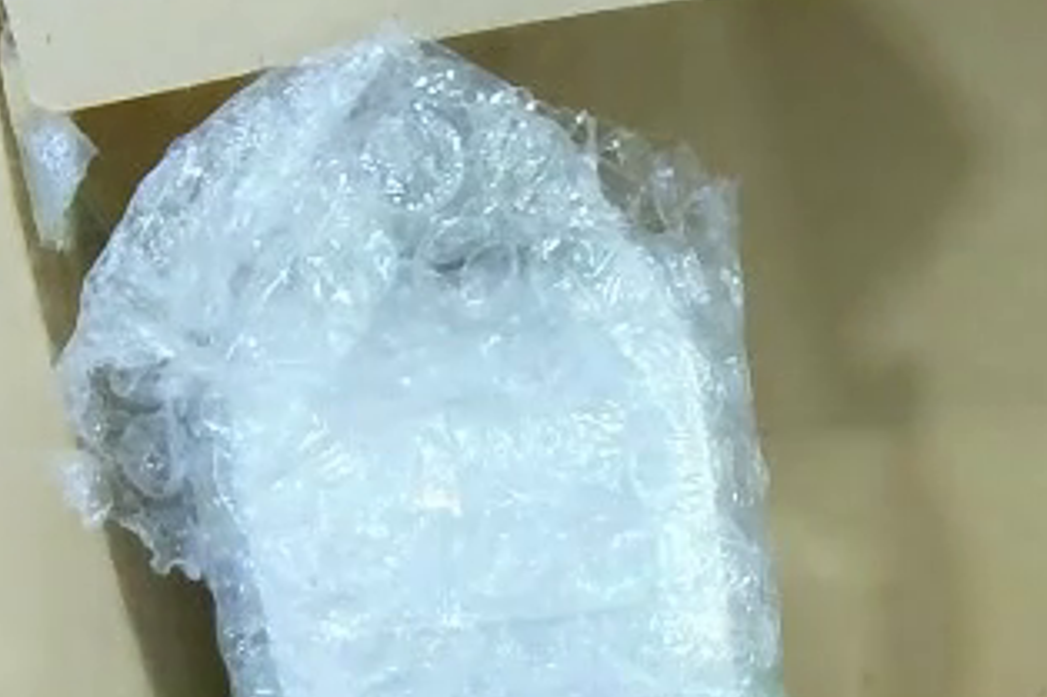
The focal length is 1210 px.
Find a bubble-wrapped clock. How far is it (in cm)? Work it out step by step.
Location: (448, 601)
Endpoints: (222, 634), (769, 574)
Size in the image = √((769 - 222)² + (634 - 574)²) = 550 px
Real size ≈ 5.4 cm
Distance = focal length × real size / size in the image = 1210 × 5.4 / 550 = 11.9 cm
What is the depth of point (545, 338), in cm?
10.5
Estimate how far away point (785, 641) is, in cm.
22.3
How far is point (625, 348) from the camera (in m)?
0.106
